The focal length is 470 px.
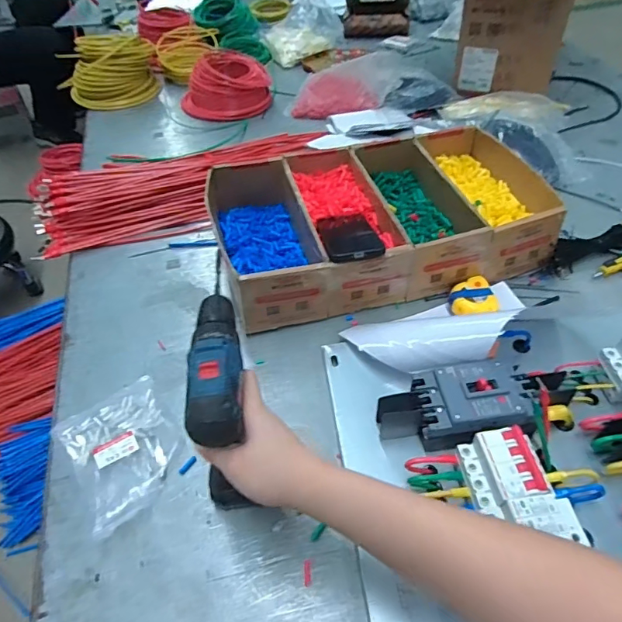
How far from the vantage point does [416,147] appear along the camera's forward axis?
877 millimetres

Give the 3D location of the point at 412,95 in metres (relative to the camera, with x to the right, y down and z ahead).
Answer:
(0.264, -0.562, 1.224)

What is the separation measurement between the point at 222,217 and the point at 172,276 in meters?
0.139

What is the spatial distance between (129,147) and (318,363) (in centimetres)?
79.2

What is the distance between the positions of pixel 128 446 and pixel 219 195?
0.459 metres

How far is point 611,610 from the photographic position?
29.1 centimetres

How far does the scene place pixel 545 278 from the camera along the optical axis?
778 millimetres

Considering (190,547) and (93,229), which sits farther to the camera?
(93,229)

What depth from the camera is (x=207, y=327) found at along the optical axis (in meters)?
0.444

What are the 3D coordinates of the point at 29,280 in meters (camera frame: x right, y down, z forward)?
(-0.838, -0.091, 1.393)

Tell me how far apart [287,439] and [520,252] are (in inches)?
20.63

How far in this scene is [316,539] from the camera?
502mm

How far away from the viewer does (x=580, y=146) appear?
1.070 meters

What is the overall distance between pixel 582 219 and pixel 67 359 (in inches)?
36.33

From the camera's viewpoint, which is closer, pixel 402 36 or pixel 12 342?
pixel 12 342

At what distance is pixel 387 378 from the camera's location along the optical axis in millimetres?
631

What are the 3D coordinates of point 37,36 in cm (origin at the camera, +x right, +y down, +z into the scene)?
(-112.7, -113.4, 193.2)

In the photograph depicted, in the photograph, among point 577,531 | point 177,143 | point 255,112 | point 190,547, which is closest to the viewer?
point 577,531

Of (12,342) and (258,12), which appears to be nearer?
(12,342)

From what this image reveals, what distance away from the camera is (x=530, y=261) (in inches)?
30.12

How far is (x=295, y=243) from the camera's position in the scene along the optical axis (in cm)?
80.7

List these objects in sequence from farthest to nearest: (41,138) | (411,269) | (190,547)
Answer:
(41,138) → (411,269) → (190,547)

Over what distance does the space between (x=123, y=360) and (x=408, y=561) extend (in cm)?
50.1
